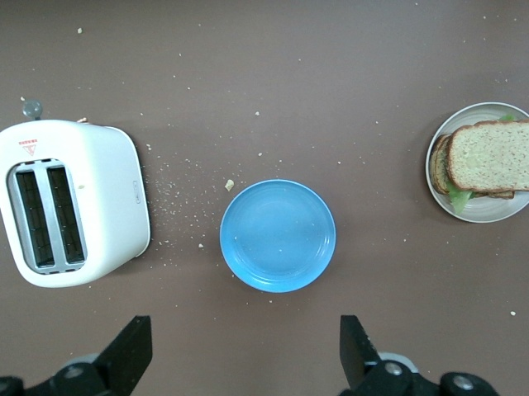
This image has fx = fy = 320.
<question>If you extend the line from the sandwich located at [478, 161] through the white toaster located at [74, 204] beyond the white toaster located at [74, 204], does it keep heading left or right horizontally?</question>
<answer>left</answer>
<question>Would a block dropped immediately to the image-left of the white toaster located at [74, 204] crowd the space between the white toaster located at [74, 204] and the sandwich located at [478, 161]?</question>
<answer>no</answer>
